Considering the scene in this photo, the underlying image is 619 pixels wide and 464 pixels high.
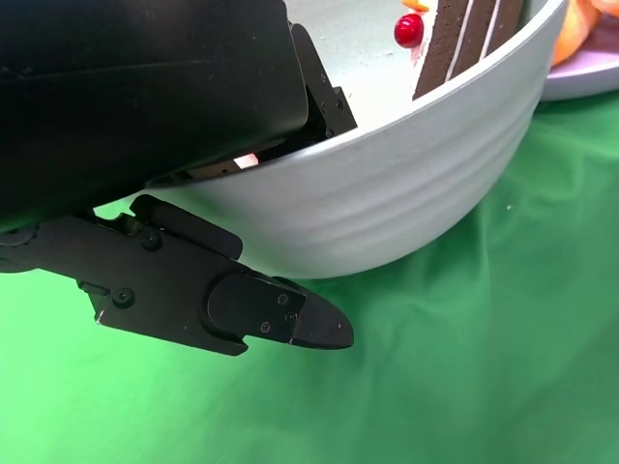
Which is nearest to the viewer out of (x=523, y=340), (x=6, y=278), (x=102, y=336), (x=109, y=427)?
(x=523, y=340)

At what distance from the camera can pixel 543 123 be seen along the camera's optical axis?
0.710ft

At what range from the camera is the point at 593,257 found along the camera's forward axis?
0.159 metres

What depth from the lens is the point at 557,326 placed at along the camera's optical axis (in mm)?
147

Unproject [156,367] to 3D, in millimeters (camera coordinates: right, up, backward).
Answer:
(-82, -70, -193)

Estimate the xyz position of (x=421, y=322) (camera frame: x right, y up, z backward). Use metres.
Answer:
(0.045, -0.038, -0.162)

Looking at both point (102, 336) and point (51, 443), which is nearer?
point (51, 443)

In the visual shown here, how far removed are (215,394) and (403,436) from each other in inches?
3.35

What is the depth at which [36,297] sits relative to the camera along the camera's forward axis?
273 millimetres

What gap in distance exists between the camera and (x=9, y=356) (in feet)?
0.783

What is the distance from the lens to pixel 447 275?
0.569ft

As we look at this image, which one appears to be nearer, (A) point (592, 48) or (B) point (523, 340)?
(B) point (523, 340)

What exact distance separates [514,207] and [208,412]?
17.4 centimetres

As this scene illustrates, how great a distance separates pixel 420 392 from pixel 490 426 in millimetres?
26

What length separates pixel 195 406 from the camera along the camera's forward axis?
171 mm

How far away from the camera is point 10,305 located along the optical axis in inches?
10.88

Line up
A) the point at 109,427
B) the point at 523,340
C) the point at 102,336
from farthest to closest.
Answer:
the point at 102,336
the point at 109,427
the point at 523,340

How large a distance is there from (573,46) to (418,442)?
0.817ft

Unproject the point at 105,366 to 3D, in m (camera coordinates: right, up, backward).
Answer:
(-0.115, -0.074, -0.206)

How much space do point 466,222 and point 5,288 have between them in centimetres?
34.3

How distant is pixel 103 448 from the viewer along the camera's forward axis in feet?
0.569

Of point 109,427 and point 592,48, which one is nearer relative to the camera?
point 109,427

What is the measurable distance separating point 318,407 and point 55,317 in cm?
20.0
